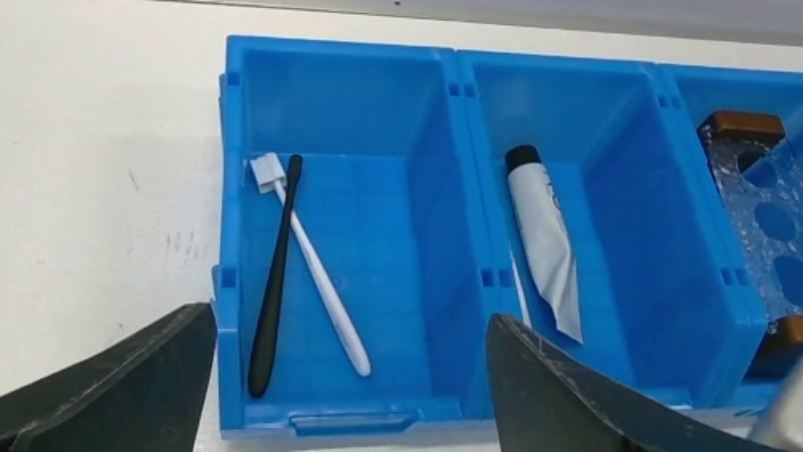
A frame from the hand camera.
<question>how long is the blue bin located at 369,112</question>
<answer>About 24.3 cm.</answer>
<question>For my lab report, what is the width of the blue bin located at 369,112?</question>
<answer>I'd estimate 14.6 cm.</answer>
<question>Camera-to-black toothbrush located at 264,348 range?</question>
<answer>40.3 cm or so.</answer>
<question>distance from camera to the white toothbrush located at 267,168?</question>
<answer>I'd estimate 46.1 cm.</answer>
